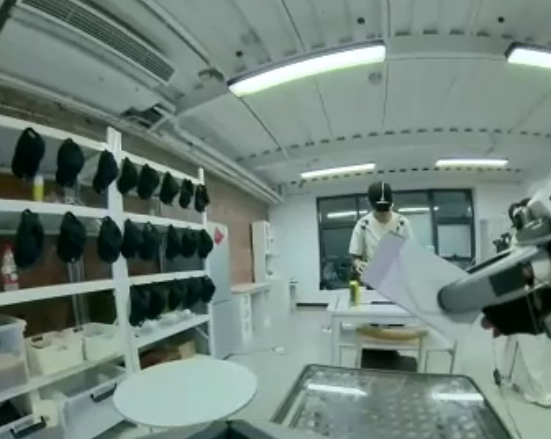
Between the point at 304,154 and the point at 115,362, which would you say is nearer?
the point at 115,362

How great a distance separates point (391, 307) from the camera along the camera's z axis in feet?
4.508

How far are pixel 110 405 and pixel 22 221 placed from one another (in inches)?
43.47

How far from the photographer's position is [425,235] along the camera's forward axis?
16.116 feet

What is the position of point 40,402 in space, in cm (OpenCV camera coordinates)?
(-112.1, 80.3, 61.9)

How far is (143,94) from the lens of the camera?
1898mm

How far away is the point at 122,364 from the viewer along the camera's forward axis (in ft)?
3.678

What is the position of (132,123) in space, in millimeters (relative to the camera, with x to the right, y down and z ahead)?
(-1309, -1007, 2202)

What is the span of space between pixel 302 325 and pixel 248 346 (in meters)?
1.283

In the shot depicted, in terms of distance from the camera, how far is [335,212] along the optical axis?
17.614 ft

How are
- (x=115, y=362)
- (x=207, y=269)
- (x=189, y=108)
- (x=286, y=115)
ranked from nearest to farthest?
(x=115, y=362) → (x=207, y=269) → (x=189, y=108) → (x=286, y=115)

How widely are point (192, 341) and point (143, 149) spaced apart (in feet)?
6.848

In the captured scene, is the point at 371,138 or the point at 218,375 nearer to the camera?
the point at 218,375

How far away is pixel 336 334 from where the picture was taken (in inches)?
51.03

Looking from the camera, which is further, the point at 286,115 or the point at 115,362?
the point at 286,115

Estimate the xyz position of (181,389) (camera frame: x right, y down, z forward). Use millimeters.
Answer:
(-295, 542, 630)

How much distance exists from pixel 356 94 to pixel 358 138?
1.045m

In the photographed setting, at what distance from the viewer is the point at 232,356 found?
243.1 cm

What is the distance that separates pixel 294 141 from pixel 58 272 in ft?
11.342

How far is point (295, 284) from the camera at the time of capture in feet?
16.919

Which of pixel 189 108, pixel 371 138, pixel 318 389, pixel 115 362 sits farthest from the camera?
pixel 371 138

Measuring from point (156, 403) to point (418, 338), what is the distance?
4.274ft

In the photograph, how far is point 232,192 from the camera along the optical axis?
4270 millimetres
